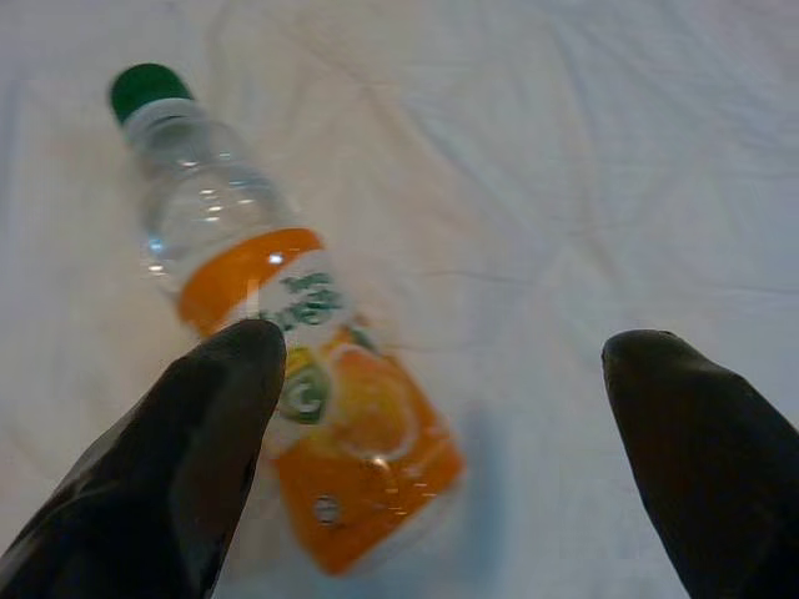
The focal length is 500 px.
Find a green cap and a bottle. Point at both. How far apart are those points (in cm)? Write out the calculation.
Green cap: pixel (145, 84), depth ≈ 20.2 cm
Bottle: pixel (362, 452), depth ≈ 16.0 cm
Gap across the image ≈ 16.5 cm
Depth gap = 20.2 - 16.0 = 4.2 cm
Straight-line distance = √(gap across the image² + depth gap²) = √(16.5² + 4.2²) = 17.0 cm
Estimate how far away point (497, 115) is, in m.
0.28
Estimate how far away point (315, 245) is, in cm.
18.1
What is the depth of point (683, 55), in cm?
31.6
